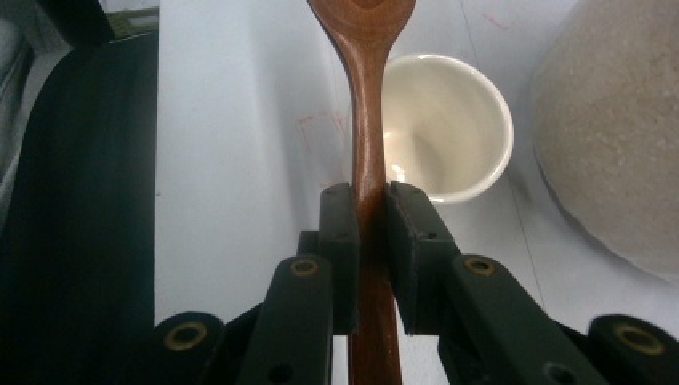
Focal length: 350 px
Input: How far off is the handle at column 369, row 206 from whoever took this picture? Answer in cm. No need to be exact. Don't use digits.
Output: ten centimetres
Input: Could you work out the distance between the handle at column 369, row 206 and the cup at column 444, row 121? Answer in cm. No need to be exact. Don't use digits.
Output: ten centimetres
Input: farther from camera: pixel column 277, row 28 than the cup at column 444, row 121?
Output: yes
